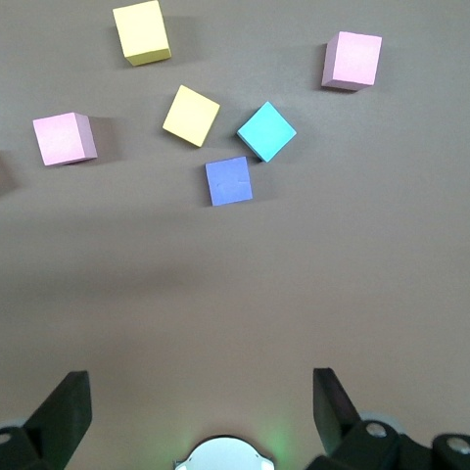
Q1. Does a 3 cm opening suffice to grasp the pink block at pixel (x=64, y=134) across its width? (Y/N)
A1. N

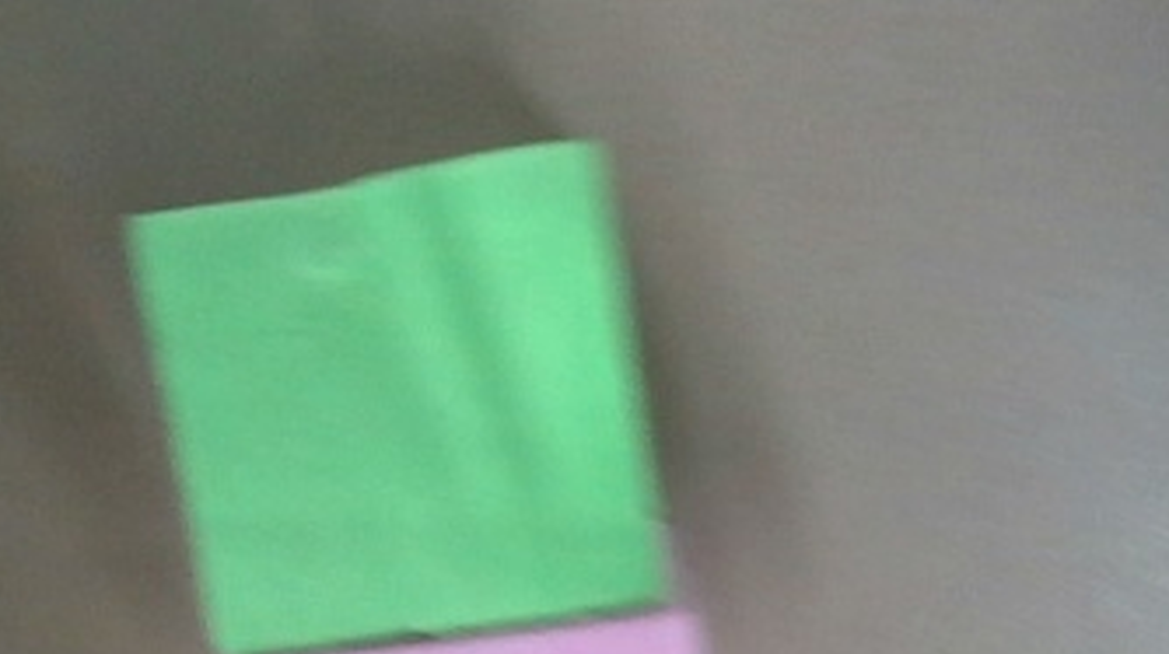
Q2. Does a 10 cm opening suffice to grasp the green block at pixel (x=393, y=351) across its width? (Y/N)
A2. Y

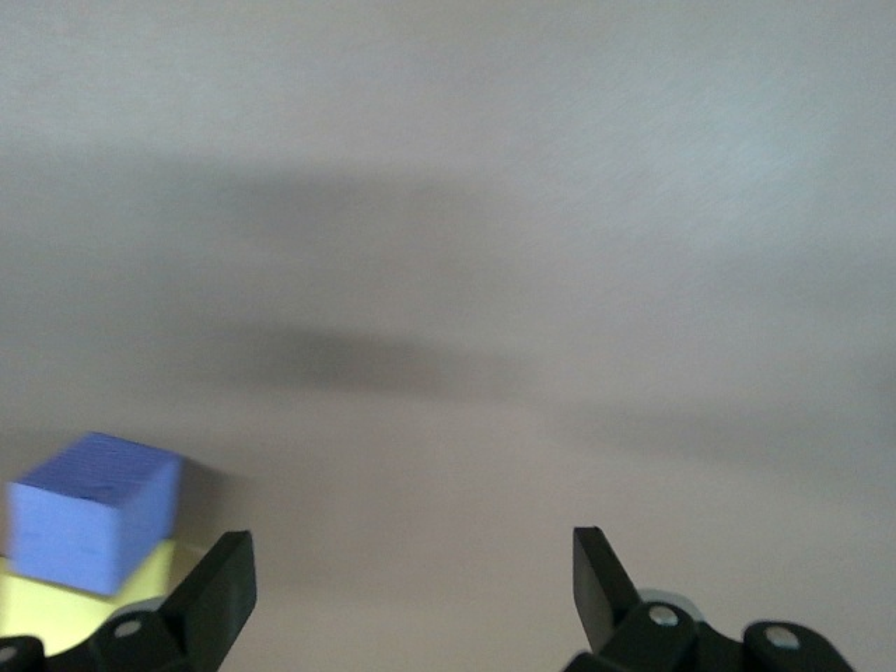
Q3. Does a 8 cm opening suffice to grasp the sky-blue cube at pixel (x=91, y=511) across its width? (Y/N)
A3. N

